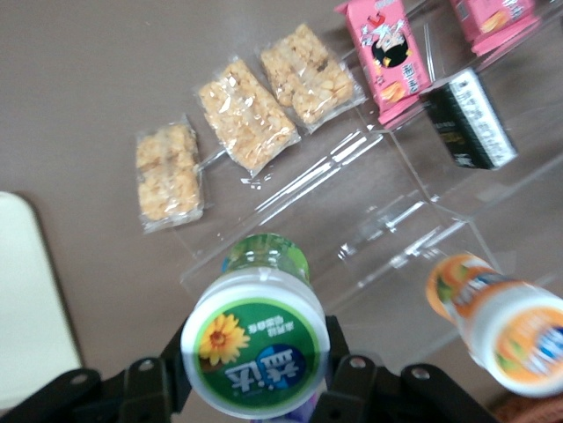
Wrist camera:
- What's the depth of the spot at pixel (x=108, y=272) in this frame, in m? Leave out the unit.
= 0.414
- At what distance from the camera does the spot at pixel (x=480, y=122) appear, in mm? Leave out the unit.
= 244
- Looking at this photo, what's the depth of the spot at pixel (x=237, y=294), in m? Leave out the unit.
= 0.119
